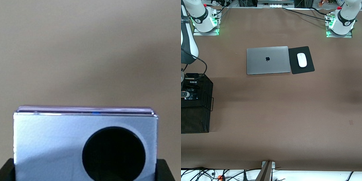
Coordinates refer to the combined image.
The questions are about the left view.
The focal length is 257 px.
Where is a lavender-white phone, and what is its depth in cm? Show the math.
Position in the image: (85, 163)
Endpoints: (15, 166), (154, 166)
Apparent span = 154 - 15 = 139 px
Physical span: about 6.9 cm
Depth = focal length * physical span / apparent span = 257 * 6.9 / 139 = 12.8 cm
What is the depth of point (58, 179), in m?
0.127
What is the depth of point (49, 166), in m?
0.126
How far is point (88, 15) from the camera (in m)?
0.432
